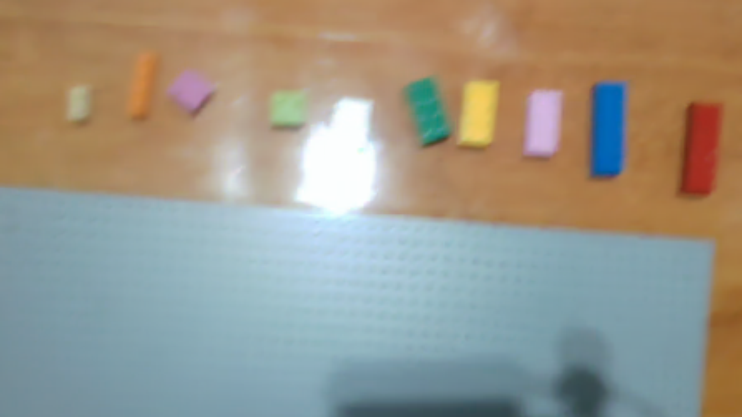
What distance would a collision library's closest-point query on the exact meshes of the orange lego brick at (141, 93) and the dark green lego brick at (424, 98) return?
13 cm
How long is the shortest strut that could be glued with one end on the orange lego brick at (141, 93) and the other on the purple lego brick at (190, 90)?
1 cm
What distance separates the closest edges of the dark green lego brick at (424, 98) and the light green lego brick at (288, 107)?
5 cm
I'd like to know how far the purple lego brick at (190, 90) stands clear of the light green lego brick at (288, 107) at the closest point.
3 cm
